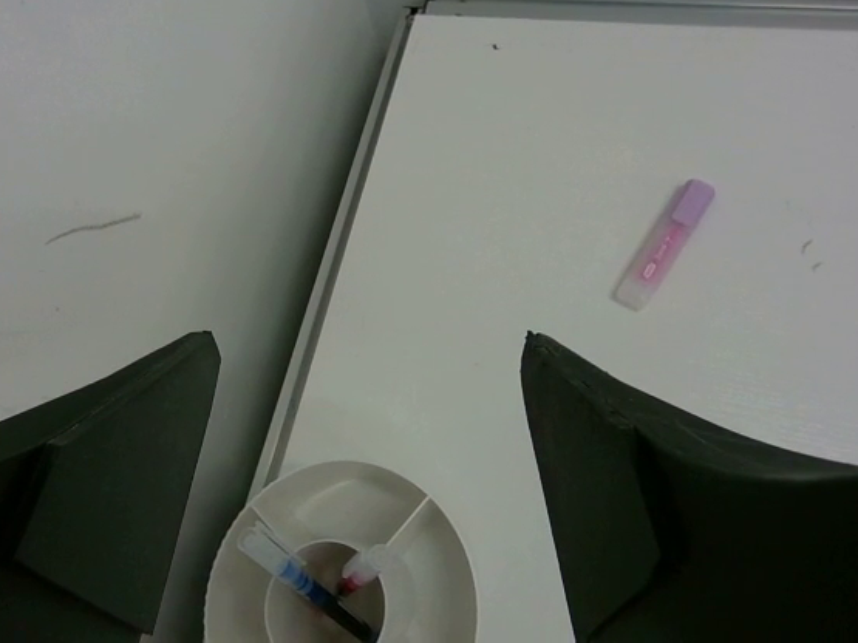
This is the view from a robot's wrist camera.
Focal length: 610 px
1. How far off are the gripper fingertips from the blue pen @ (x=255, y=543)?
18.1 centimeters.
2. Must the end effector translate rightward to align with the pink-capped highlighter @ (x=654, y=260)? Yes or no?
Yes.
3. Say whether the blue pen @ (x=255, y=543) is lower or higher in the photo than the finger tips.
Lower.
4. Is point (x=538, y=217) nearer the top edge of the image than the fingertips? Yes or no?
Yes.
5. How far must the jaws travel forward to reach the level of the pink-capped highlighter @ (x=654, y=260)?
21.3 centimeters.
